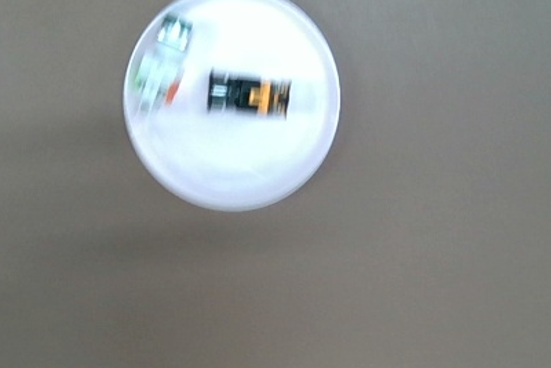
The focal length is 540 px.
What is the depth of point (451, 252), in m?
0.50
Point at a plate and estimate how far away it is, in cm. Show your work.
Location: (233, 159)
Edges: (124, 97), (339, 97)
Size in the image = 339 - 124 = 215 px
Real size ≈ 18.4 cm
Distance = focal length × real size / size in the image = 540 × 18.4 / 215 = 46.2 cm
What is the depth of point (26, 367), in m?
0.56
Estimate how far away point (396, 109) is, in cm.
46.7
